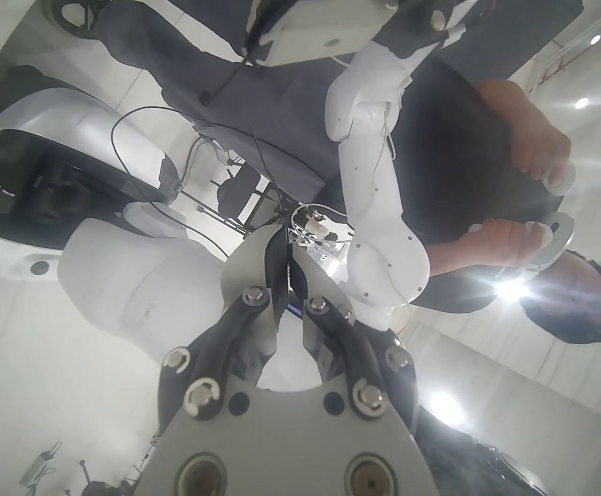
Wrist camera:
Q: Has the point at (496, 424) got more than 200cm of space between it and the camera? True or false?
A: true
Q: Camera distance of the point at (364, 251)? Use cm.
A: 32.5
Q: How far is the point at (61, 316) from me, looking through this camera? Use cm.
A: 111.2
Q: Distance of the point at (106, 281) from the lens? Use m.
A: 0.353
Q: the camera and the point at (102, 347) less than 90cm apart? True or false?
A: false
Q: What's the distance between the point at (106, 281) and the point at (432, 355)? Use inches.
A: 211.2
